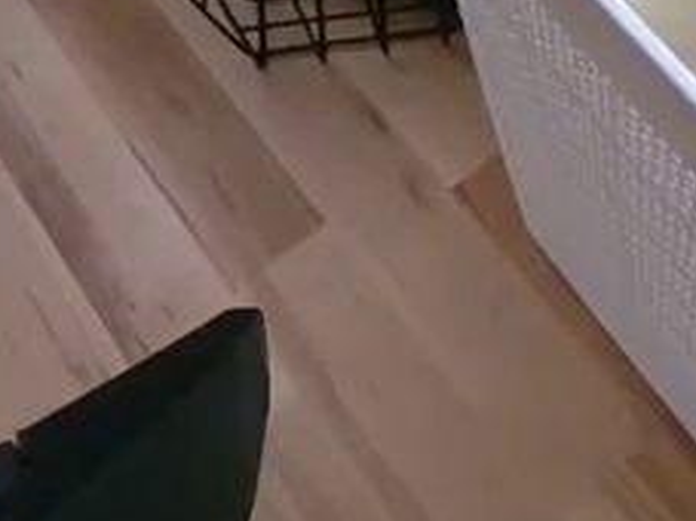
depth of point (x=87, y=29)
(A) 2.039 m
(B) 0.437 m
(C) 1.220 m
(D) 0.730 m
(B)
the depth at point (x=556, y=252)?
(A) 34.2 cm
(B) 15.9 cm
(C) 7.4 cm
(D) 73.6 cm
(A)
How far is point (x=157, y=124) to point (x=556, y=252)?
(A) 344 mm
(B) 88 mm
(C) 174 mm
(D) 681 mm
(C)
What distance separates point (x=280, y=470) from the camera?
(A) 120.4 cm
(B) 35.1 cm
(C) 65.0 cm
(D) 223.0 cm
(B)
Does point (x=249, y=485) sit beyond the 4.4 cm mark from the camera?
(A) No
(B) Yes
(B)
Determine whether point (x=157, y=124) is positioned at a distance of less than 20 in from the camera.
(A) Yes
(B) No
(A)
